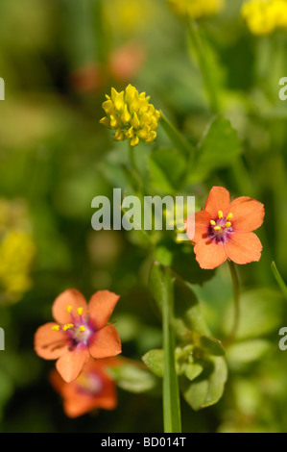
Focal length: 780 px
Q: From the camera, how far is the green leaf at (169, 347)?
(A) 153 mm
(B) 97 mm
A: B
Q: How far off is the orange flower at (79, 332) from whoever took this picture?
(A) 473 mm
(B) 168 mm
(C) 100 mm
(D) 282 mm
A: C
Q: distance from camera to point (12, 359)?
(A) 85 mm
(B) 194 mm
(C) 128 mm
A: C
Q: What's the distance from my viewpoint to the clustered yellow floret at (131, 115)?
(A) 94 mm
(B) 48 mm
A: A
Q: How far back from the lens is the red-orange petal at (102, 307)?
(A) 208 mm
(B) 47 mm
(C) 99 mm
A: C
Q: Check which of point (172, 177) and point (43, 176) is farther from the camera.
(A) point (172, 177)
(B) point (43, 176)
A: B
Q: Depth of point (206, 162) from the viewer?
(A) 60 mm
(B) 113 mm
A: B
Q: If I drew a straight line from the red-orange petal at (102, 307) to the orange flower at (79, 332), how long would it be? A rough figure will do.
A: 5 mm
